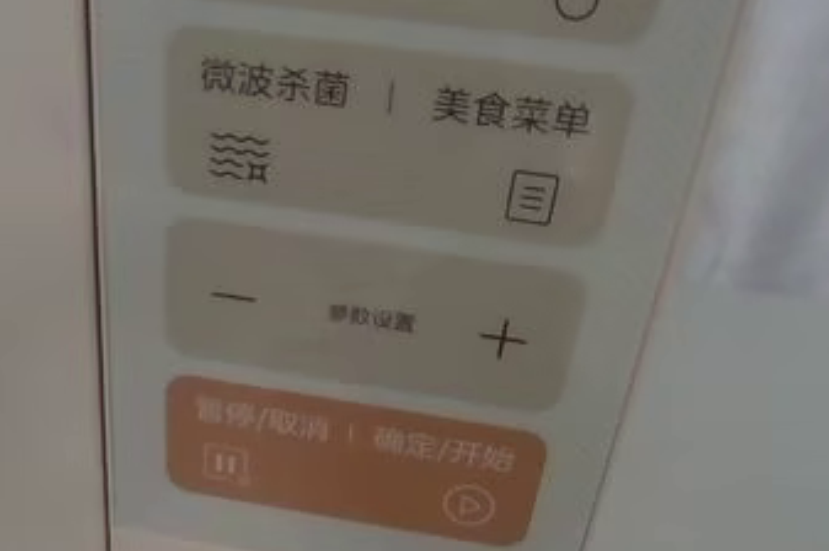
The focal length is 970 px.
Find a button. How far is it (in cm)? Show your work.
Location: (444, 325)
Edges: (167, 286), (572, 344)
Apparent size = sqrt((572 - 167)^2 + (344 - 286)^2) = 409 px
Physical size ≈ 5.9 cm
Distance from the camera = focal length * physical size / apparent size = 970 * 5.9 / 409 = 14.0 cm
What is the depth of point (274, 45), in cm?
12.2
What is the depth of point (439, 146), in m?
0.125
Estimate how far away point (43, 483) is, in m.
0.170
